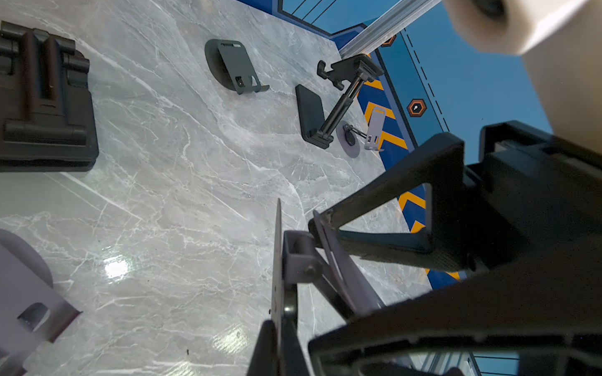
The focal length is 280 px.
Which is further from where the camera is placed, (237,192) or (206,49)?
(206,49)

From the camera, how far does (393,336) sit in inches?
3.12

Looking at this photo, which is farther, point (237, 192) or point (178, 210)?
point (237, 192)

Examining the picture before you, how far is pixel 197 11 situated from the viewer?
0.392 m

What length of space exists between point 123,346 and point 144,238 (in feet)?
0.269

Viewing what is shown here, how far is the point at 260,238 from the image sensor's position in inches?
13.91

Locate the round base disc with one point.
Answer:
(278,250)

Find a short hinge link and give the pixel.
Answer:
(301, 259)

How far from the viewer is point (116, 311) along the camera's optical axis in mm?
219

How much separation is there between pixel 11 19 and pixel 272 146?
0.305 m

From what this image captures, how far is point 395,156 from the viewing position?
2.505 ft

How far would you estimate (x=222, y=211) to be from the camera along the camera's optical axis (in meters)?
0.324

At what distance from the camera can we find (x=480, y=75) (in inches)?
24.94

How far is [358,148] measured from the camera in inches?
25.31

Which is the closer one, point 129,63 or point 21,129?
point 21,129

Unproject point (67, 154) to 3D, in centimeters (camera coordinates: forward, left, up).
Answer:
(20.3, 18.3, 2.5)

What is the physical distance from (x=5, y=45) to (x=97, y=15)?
11.2cm

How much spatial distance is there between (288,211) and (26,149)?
0.953 ft

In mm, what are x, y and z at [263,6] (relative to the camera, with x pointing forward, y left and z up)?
(526, 75, 331)
